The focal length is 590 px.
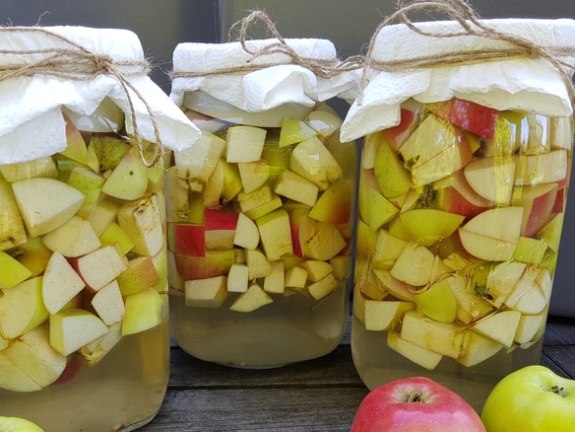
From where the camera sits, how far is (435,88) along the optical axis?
0.54 metres

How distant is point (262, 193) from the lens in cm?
65

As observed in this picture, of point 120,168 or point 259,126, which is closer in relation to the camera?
point 120,168

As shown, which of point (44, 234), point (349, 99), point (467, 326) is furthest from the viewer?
point (349, 99)

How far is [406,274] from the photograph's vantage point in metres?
0.59

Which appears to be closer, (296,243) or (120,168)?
(120,168)

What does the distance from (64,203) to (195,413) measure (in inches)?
10.3

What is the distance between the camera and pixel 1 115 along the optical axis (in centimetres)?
42

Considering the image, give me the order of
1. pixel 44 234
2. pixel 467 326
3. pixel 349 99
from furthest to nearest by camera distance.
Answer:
pixel 349 99 → pixel 467 326 → pixel 44 234

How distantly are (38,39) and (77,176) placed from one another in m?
0.11

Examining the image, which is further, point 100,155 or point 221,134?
point 221,134

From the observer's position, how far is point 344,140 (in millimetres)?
580

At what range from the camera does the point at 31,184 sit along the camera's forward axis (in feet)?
1.54

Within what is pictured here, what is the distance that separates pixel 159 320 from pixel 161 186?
0.13 metres

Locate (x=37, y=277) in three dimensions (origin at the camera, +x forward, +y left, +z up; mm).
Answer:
(490, 212, -52)

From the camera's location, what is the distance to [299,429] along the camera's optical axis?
579mm

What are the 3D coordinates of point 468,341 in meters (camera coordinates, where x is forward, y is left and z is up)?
(0.59, -0.18, -0.12)

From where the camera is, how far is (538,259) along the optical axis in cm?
59

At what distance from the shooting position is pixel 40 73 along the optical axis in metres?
0.45

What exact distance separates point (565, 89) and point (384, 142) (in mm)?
166

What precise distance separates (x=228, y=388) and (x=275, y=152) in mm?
269

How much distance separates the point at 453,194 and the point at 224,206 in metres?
0.24

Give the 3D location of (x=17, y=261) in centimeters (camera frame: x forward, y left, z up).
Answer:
(48, 23, -4)
